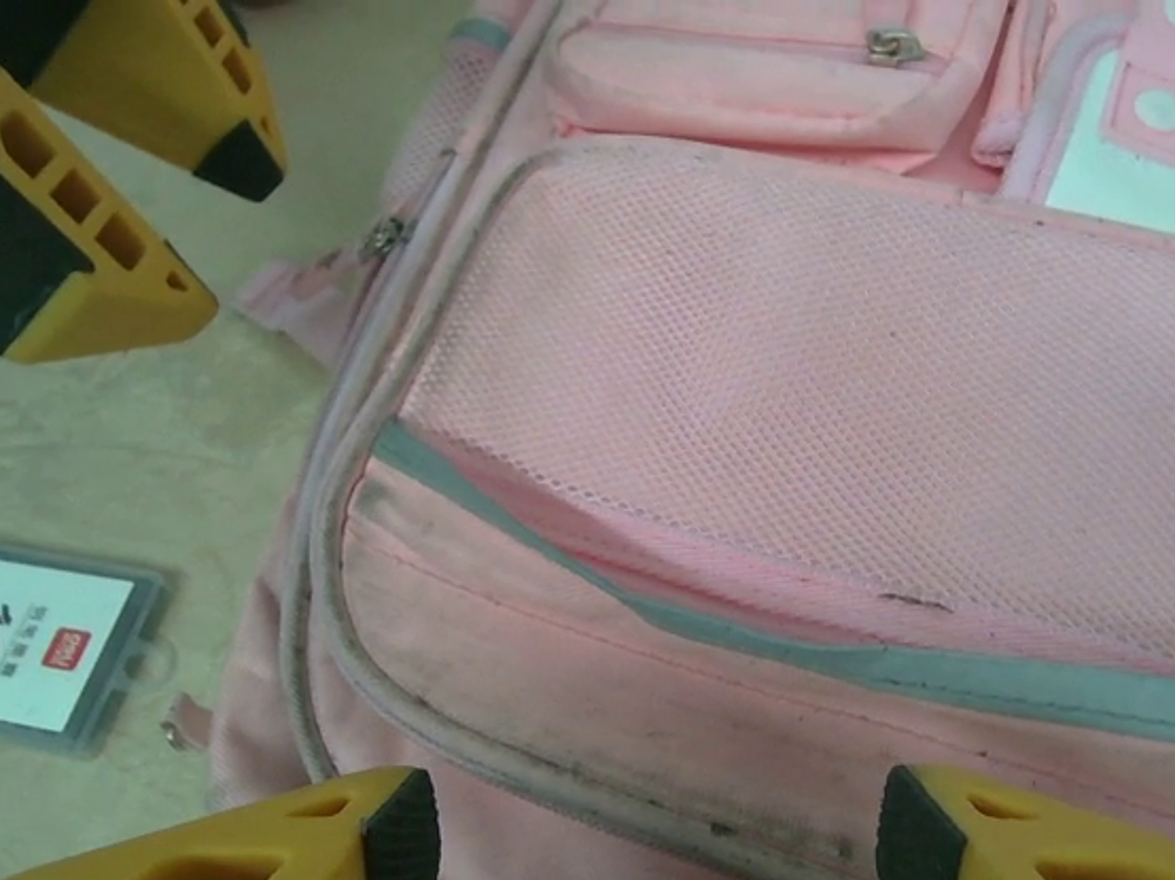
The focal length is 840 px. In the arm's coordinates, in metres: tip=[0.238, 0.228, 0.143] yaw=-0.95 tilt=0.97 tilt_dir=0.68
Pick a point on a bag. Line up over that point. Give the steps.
Bag: at (756, 467)
Going straight down, the gripper lands at: (684, 845)
Error right in the picture ~ 0.014 m
Error up in the picture ~ 0.068 m
Picture right, in the arm's axes = (cos(yaw), sin(yaw)) = (cos(-0.95), sin(-0.95)) = (0.582, -0.813)
Picture up, in the arm's axes = (-sin(yaw), cos(yaw)) = (0.813, 0.582)
Move = error right * picture right + error up * picture up = 0.014 * (0.582, -0.813) + 0.068 * (0.813, 0.582) = (0.063, 0.028) m
Target = tip + move = (0.238, 0.228) + (0.063, 0.028) = (0.301, 0.256) m
Length of the move = sqrt(0.063**2 + 0.028**2) = 0.069 m
Lined up already (within 0.02 m)? 0.069 >= 0.02, so no
